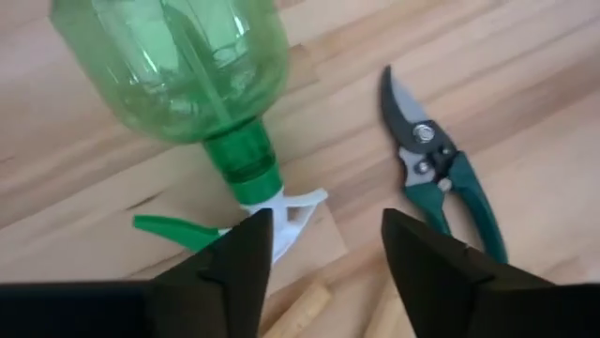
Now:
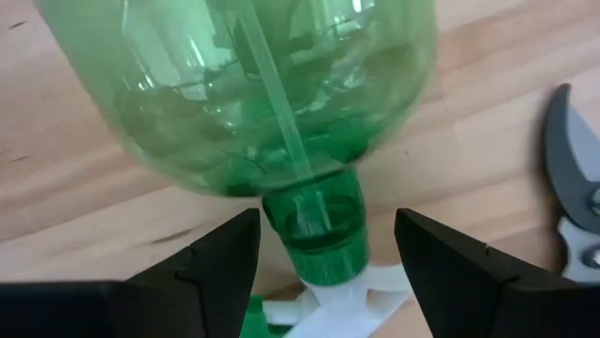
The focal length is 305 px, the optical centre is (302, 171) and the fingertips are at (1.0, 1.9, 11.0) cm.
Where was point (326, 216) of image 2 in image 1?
[246, 152]
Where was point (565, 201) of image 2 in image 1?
[400, 137]
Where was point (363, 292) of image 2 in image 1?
[284, 209]
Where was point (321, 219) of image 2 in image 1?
[243, 155]
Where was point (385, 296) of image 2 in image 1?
[299, 210]
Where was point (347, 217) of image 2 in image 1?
[260, 151]
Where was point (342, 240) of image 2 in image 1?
[261, 169]
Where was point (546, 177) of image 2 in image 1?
[387, 124]
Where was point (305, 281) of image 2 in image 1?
[241, 204]
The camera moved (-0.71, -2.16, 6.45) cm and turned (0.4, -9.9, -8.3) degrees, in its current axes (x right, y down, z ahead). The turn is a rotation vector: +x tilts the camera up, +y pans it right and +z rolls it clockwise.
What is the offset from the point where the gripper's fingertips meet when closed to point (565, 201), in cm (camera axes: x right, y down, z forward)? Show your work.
Same point in image 1: (400, 137)
Lens distortion: small
Corrected for the turn = (400, 137) rotated by (-0.4, 9.9, 8.3) degrees = (466, 156)
Disparity in x = 466 − 565 = -99 px
Pixels from centre = 466 − 302 = 164 px
Depth = (focal length × move right − pixels from centre × move ahead) / disparity = (305 × (-0.71) − 164 × 6.45) / (-99) = (-216.55 − 1057.8) / (-99) = -1274.35 / (-99) = 12.9 cm
Right of the camera ≈ 11.3 cm
Down from the camera ≈ 1.3 cm
From the fingertips = (right, down, depth) − fingertips = (11.3, 1.3, 12.9) − (1.0, 1.9, 11.0) = (10.3, -0.6, 1.9) cm
Between the fingers? no
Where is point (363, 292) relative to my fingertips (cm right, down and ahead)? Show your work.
Same point in image 1: (284, 209)
Lens distortion: small
Corrected for the turn = (284, 209) rotated by (-0.4, 9.9, 8.3) degrees = (331, 212)
Disparity in y = 212 − 292 = -80 px
Pixels from centre = 212 − 171 = 41 px
Depth = (focal length × move down − pixels from centre × move ahead) / disparity = (305 × (-2.16) − 41 × 6.45) / (-80) = (-658.8 − 264.45) / (-80) = -923.25 / (-80) = 11.5 cm
Right of the camera = (x − centre x) × depth / focal length = (363 − 302) × 11.5 / 305 = 2.3 cm
Down from the camera = (y − centre y) × depth / focal length = (292 − 171) × 11.5 / 305 = 4.6 cm
From the fingertips = (right, down, depth) − fingertips = (2.3, 4.6, 11.5) − (1.0, 1.9, 11.0) = (1.3, 2.7, 0.5) cm
Between the fingers? no
